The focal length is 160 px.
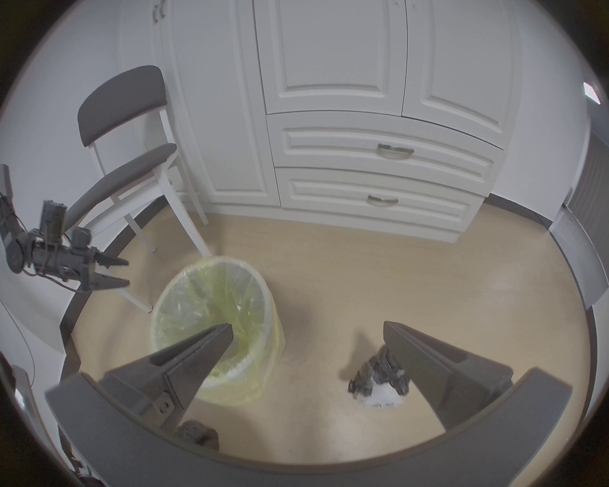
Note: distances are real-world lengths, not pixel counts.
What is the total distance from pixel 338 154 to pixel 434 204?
1.282 ft

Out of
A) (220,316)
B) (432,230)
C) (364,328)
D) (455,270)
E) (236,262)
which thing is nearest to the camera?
(236,262)

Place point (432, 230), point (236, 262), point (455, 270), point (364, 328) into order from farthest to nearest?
point (432, 230)
point (455, 270)
point (364, 328)
point (236, 262)

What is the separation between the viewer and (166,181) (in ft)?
0.982

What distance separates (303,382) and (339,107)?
72.9cm

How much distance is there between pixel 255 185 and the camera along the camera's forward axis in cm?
64.3

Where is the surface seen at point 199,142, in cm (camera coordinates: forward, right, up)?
(53.5, -42.9, 41.3)

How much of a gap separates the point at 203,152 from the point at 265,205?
36.0cm

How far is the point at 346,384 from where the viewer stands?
317mm

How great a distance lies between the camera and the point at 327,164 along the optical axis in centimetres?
51.0

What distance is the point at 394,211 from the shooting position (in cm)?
57.0

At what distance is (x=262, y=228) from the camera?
0.737 meters

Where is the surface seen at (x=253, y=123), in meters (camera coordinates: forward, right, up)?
(0.454, -0.167, 0.396)

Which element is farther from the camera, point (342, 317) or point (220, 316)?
point (342, 317)

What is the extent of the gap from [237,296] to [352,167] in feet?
1.634

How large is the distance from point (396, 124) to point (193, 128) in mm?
725

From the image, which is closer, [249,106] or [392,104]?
[392,104]

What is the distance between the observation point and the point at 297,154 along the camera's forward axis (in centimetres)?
50.8

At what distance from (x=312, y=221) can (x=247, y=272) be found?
1.593 ft

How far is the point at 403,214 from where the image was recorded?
0.568m

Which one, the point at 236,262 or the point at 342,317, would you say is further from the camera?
the point at 342,317

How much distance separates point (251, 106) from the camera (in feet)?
1.356

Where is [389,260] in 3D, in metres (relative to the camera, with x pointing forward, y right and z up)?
(0.564, 0.313, -0.063)
